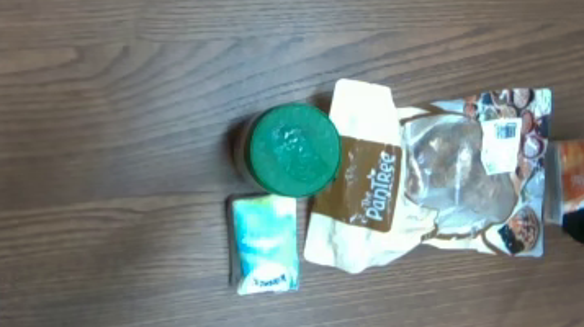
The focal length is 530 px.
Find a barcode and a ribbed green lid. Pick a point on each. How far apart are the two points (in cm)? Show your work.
Barcode: at (506, 128), depth ≈ 47.9 cm
Ribbed green lid: at (292, 143), depth ≈ 36.9 cm
Offset in the image plane ≈ 19.6 cm
Depth offset = 47.9 - 36.9 = 11.0 cm
Distance = √(offset in the image plane² + depth offset²) = √(19.6² + 11.0²) = 22.5 cm
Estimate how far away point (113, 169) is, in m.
0.424
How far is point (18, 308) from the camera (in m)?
0.400
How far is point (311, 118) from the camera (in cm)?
37.4
